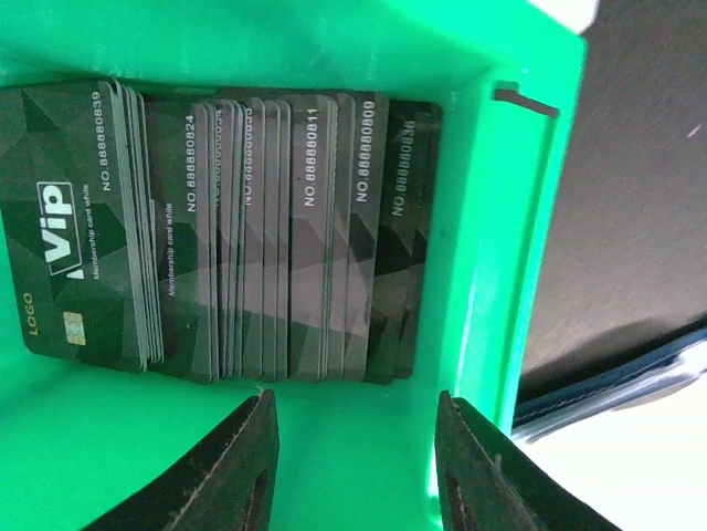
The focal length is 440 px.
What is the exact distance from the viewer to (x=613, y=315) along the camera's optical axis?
0.429ft

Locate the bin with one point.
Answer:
(486,254)

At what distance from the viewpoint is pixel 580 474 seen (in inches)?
5.46

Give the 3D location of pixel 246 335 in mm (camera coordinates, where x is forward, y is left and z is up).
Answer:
(131, 32, -20)

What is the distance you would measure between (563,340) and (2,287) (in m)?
0.175

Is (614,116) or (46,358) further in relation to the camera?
(46,358)

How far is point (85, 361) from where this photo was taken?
0.138 metres

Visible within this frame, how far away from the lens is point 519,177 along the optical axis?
3.48 inches

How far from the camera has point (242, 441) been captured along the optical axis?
0.070 m

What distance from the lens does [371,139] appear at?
0.110m

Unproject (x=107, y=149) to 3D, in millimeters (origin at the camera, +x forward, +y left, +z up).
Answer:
(116, 67, 32)

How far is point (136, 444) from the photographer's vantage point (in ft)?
0.385

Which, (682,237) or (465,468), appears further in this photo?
(682,237)

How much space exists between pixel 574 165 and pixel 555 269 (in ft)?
0.101

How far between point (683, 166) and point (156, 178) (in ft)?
0.480

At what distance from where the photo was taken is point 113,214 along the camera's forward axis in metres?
0.121
